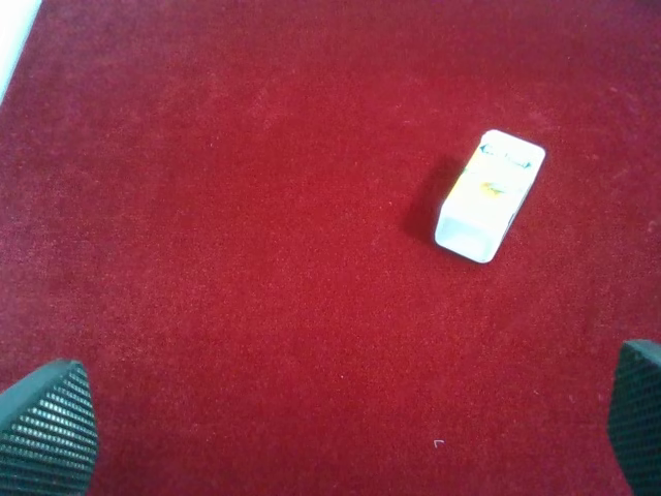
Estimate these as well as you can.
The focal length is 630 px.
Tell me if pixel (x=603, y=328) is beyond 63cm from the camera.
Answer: No
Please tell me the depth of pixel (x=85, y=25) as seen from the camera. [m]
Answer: Close to 0.548m.
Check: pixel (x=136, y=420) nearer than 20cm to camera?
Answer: No
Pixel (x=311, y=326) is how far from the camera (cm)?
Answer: Approximately 39.5cm.
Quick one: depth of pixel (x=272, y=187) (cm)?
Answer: I'd estimate 45.4cm.
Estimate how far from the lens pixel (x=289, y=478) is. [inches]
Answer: Its depth is about 13.6in.
